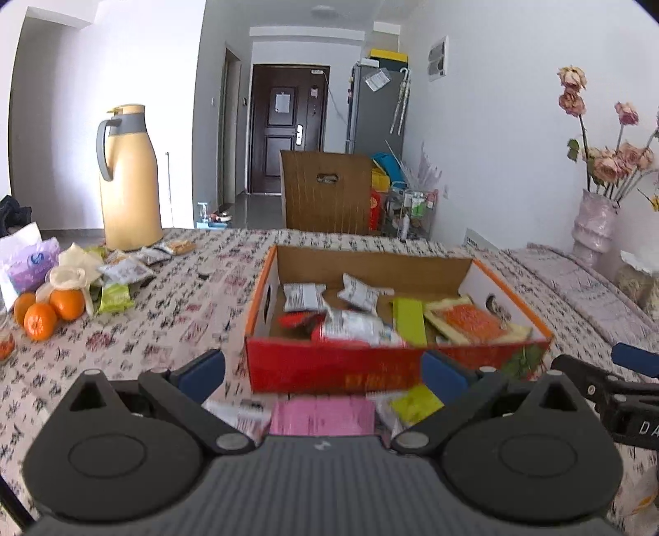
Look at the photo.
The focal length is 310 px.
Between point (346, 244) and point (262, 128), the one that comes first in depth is point (346, 244).
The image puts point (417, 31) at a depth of 2.17 m.
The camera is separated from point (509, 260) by 0.69 m.
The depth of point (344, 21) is 3.05 m.
